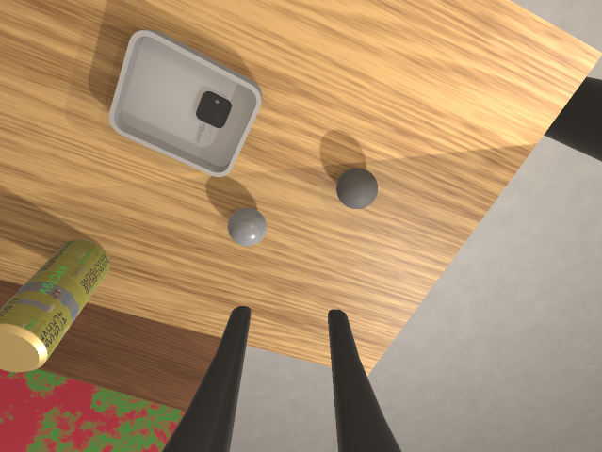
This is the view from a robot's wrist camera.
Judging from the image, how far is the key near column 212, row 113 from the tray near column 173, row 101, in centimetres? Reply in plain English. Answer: Straight-line distance, the key near column 212, row 113 to the tray near column 173, row 101: 3.5 centimetres.
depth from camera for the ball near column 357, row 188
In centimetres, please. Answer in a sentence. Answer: The estimated depth of the ball near column 357, row 188 from the camera is 34.4 centimetres.
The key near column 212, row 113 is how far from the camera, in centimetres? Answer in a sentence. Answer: Looking through the camera, the key near column 212, row 113 is about 33.7 centimetres away.
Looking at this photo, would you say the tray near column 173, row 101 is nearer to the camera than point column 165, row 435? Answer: yes
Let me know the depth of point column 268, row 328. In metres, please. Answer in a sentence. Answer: The range from the camera to point column 268, row 328 is 0.475 metres.
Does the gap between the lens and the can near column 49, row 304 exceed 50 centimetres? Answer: no
